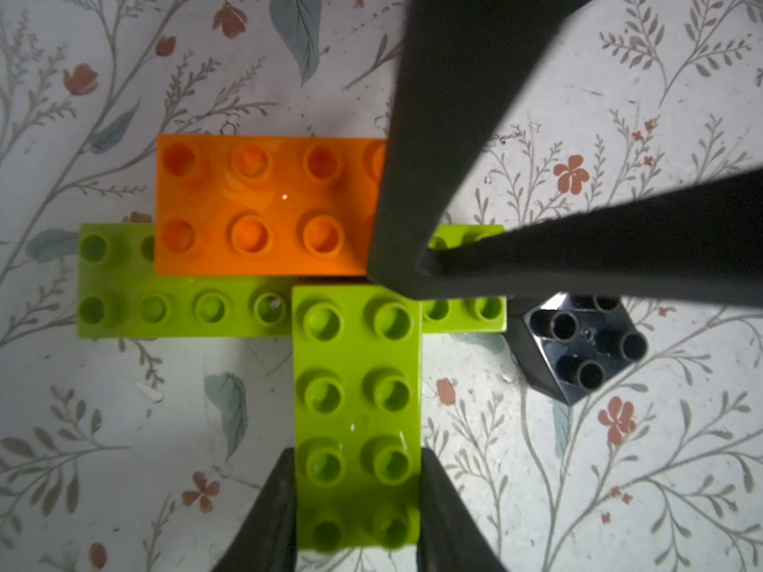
To measure how far the black square is from the gripper, holding the tape's zero end at the black square, which way would the tape run as seen from the camera, left or right?
Answer: Left
If the black square slides right in the image, does the sideways gap between it and the crosswise lime brick at pixel <356, 387> get smaller?
Answer: No
With the camera turned upside down around its lens axis, which side of the long lime brick at pixel <185, 307> would the crosswise lime brick at pixel <356, 387> be on, left or right?
Answer: Left
Of two statements, 'the long lime brick at pixel <185, 307> is left of the centre' and 'the long lime brick at pixel <185, 307> is right of the centre', which is true, the second or the first?
Answer: The first
